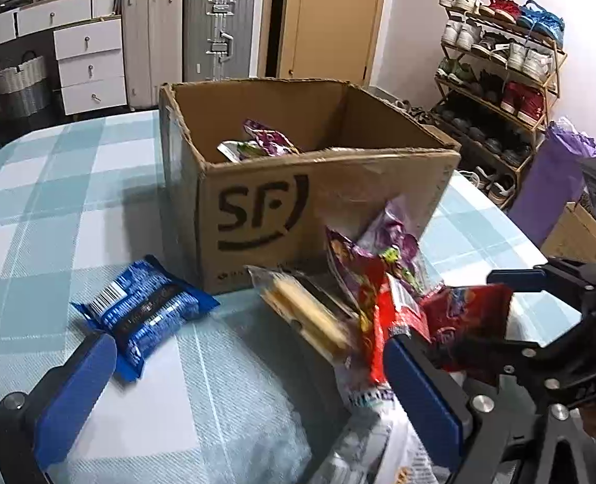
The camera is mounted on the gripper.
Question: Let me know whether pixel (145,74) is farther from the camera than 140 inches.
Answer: Nope.

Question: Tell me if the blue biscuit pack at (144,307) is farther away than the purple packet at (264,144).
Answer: Nope.

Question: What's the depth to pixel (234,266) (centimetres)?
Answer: That's 24.2 centimetres.

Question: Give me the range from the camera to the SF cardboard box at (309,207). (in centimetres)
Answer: I'd say 23.1 centimetres.

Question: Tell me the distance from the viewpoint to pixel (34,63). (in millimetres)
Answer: It's roughly 1202 millimetres from the lens.

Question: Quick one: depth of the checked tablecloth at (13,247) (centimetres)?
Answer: About 24.4 centimetres from the camera.

